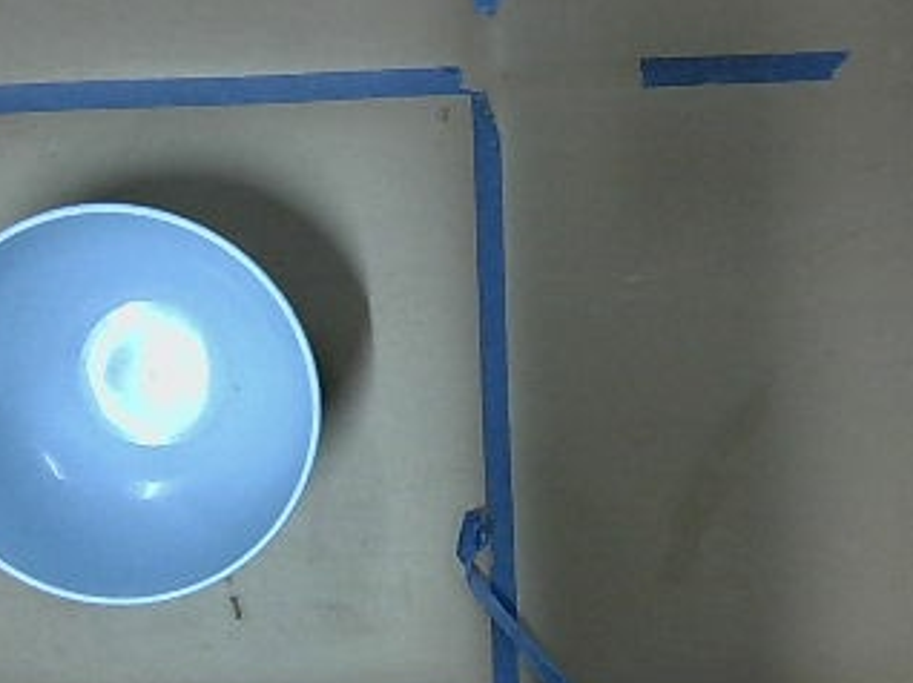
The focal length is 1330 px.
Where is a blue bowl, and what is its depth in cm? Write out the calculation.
Pixel: (113, 388)
Opposite edges: (114, 205), (114, 601)
Size in pixels = 601 - 205 = 396 px
Physical size ≈ 13.8 cm
Depth = focal length · physical size / size in pixels = 1330 · 13.8 / 396 = 46.3 cm
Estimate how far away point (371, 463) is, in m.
0.499
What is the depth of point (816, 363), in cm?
49.3
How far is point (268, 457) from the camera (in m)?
0.479
